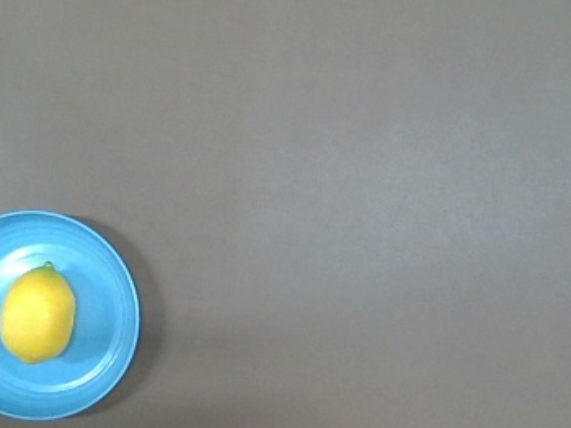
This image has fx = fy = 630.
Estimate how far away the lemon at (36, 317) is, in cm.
55.2
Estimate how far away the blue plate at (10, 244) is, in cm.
60.6
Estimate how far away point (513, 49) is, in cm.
60.2
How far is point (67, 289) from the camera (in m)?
0.58
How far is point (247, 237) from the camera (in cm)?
61.7
